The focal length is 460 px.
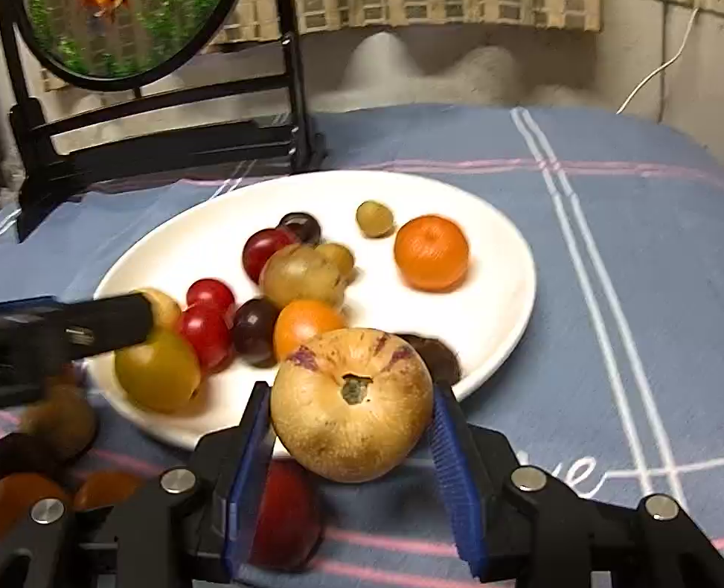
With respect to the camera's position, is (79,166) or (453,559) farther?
(79,166)

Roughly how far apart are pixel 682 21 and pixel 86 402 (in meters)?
1.22

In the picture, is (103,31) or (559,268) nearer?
(559,268)

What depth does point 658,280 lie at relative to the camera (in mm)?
236

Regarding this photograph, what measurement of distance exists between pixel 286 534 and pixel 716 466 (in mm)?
174

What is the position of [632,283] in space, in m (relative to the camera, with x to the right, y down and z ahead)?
(0.161, -0.005, 0.239)

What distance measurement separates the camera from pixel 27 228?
420 mm

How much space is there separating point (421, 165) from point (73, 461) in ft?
1.15

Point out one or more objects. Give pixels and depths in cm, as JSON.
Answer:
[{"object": "tan fruit", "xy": [352, 404], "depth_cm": 10.3}]

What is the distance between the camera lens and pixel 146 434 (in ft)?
0.66

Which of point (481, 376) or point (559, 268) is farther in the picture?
point (559, 268)

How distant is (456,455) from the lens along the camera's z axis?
0.09m

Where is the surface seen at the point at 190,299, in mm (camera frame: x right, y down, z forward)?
(-95, 4, 244)

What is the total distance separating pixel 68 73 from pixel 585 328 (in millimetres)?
525

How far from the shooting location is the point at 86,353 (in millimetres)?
119

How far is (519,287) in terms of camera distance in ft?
0.73

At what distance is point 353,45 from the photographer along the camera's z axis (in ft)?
3.06

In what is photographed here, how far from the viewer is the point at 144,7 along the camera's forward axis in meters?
0.34
